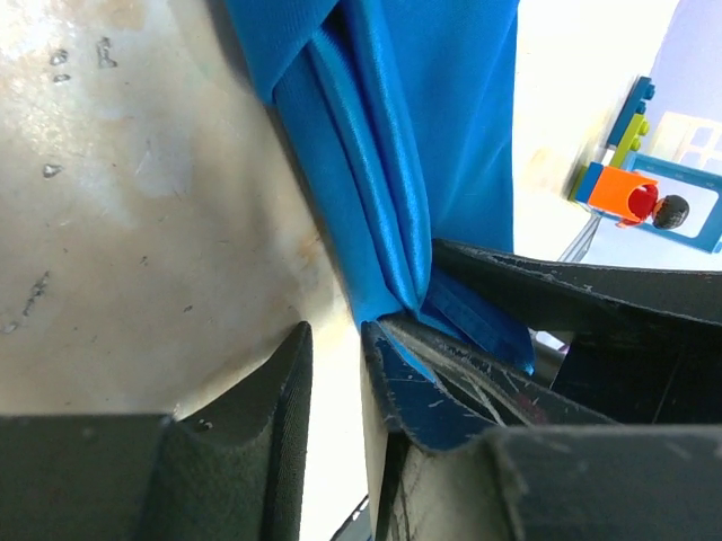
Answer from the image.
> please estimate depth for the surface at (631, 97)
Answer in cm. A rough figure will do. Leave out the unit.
46
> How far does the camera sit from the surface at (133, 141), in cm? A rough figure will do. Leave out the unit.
8
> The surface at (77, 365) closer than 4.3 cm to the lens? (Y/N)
N.
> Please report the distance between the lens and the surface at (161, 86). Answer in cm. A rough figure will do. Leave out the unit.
8
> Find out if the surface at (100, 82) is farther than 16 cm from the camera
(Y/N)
N.
